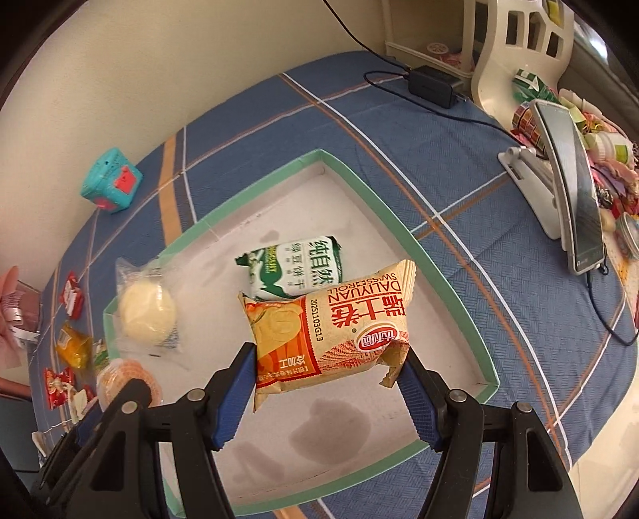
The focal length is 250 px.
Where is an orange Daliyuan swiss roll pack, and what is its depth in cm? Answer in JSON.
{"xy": [331, 327], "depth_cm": 10.5}
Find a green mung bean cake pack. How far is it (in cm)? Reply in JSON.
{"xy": [296, 266], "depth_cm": 16.4}
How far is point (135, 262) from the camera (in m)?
0.238
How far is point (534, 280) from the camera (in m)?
0.153
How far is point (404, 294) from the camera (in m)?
0.117
